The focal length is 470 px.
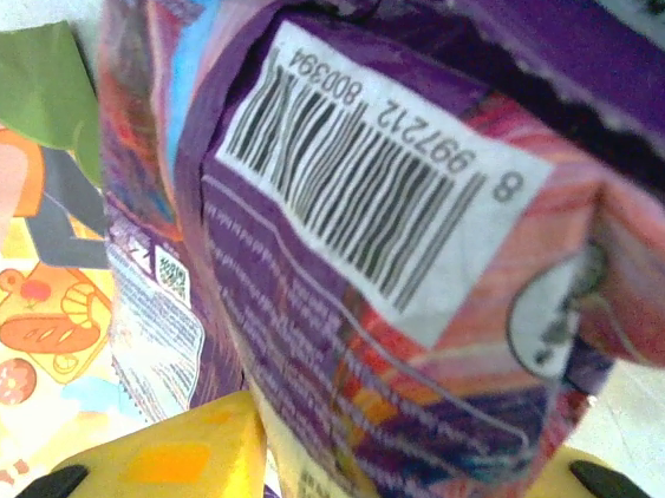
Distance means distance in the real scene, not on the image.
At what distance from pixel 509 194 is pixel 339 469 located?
0.150 feet

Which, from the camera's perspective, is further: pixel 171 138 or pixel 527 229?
pixel 171 138

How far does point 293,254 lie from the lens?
60mm

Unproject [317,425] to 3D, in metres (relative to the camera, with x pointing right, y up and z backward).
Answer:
(-0.002, -0.025, -0.067)

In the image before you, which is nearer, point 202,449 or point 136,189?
point 202,449

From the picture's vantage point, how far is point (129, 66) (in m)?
0.084

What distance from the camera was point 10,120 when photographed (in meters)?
0.141

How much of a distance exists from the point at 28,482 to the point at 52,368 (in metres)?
0.035

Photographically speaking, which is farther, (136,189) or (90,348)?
(90,348)

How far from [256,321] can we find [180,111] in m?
0.035

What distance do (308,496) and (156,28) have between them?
0.082 m

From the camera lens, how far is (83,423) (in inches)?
6.28

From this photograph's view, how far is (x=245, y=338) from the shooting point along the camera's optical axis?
7.2cm

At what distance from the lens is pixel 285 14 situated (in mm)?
63

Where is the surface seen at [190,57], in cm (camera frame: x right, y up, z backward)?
(-2.2, 3.0, -7.1)

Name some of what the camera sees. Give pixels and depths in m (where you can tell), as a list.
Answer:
- small purple packet [561,27]
- pink-purple packet [360,263]: 0.054 m

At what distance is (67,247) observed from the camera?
0.154 m

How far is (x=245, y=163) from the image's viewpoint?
0.065 metres
